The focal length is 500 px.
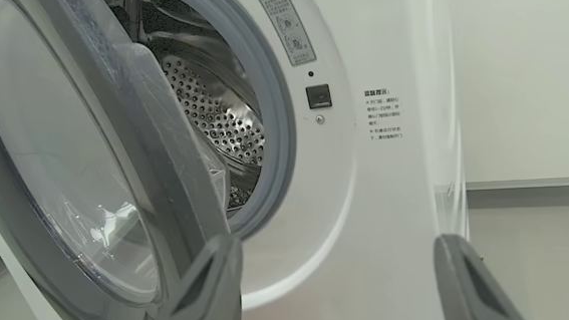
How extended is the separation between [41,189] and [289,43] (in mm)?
289

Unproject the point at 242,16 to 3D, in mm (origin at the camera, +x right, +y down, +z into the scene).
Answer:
(-37, -125, 446)

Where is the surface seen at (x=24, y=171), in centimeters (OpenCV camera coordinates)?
(-25.7, 1.1, 50.2)

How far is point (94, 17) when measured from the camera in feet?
0.84

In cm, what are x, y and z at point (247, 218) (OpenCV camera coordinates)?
(-4.3, 6.5, 55.4)

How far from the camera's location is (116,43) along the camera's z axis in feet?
0.85

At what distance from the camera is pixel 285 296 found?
560 mm

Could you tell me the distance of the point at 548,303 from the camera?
80.5 cm

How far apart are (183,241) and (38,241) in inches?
11.39

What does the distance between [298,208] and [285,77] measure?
0.461 ft

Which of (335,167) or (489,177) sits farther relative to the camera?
(489,177)

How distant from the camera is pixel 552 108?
1004 mm

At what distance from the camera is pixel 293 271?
0.56 metres

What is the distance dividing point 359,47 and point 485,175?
0.81m

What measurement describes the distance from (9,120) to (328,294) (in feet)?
1.19

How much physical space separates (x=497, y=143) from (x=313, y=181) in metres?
0.72

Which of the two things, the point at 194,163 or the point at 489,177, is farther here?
the point at 489,177

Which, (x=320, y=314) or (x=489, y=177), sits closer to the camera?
(x=320, y=314)

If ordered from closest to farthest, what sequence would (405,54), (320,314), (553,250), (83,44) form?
(83,44)
(405,54)
(320,314)
(553,250)

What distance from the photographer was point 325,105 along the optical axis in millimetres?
463

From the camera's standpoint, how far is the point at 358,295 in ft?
1.73

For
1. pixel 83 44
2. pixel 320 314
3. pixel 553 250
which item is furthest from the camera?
pixel 553 250

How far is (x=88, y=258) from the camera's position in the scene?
0.51 metres
